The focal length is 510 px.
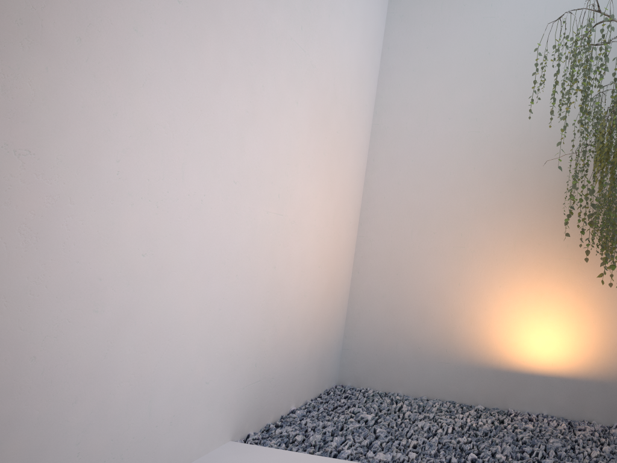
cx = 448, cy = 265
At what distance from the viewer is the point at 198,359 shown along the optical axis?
6.93 ft

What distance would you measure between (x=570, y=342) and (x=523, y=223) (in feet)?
3.08

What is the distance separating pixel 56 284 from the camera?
1417 millimetres

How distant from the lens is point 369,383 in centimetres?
388

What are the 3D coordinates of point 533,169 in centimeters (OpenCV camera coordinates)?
(60, -71, 377)

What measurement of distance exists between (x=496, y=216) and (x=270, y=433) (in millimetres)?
2104

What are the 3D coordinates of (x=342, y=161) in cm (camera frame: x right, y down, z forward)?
(-75, -71, 343)

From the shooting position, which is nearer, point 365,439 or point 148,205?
point 148,205

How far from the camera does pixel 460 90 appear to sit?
3861mm

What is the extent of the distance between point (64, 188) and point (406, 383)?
2.78 metres

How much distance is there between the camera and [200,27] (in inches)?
73.5

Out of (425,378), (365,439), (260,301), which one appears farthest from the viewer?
(425,378)

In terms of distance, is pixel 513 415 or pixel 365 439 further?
pixel 513 415

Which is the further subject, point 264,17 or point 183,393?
point 264,17

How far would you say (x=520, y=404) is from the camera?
373 centimetres

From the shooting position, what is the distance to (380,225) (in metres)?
3.91

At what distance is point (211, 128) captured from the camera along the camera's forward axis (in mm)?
2005

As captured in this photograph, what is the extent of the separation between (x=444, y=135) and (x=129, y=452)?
286 cm

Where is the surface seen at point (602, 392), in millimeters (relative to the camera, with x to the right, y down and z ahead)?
(1112, 911, 3655)

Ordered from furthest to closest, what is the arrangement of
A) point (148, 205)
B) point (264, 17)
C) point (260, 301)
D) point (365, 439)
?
point (365, 439) → point (260, 301) → point (264, 17) → point (148, 205)

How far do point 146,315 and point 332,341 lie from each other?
1953 mm

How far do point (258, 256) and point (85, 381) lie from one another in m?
1.03

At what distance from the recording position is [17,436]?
1.36 metres
